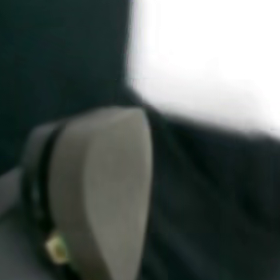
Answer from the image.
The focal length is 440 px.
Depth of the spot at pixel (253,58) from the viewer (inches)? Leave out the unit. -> 7.0
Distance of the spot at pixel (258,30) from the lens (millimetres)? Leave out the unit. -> 178
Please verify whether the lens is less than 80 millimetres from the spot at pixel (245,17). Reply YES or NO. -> NO.
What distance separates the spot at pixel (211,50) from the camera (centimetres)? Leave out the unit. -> 18.2
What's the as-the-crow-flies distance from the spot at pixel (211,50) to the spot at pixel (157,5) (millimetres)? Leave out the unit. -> 28
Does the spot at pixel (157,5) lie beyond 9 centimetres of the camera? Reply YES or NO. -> YES.
